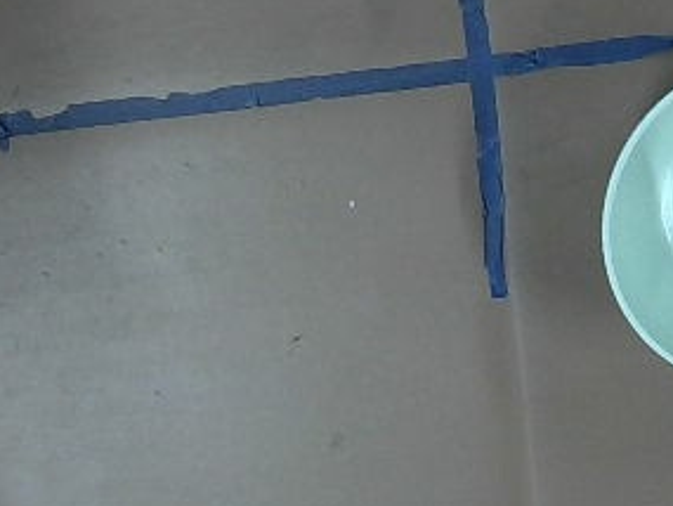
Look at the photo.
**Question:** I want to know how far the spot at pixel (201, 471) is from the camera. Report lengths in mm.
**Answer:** Roughly 510 mm.

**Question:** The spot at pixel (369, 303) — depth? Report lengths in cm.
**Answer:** Somewhere near 48.4 cm.

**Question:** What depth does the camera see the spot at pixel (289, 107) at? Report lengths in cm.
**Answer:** The depth is 46.3 cm.

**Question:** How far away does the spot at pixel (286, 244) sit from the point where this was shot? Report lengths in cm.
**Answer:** Its depth is about 47.9 cm.

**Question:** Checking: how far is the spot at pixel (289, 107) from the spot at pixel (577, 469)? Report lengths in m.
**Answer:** It comes to 0.210 m.

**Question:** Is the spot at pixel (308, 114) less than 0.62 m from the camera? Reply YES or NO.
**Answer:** YES

